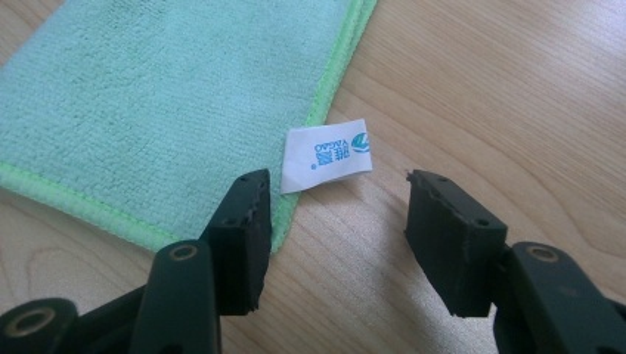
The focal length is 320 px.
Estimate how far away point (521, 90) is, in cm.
13.3
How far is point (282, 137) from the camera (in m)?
0.108
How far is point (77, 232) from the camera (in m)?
0.112
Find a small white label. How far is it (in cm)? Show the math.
Position in the image: (327, 149)
Edge pixels: (284, 161), (367, 150)
Size in pixels = sqrt((367 - 284)**2 + (161 - 150)**2) = 84 px
Actual size ~ 2.5 cm
Depth = focal length * actual size / size in pixels = 320 * 2.5 / 84 = 9.5 cm
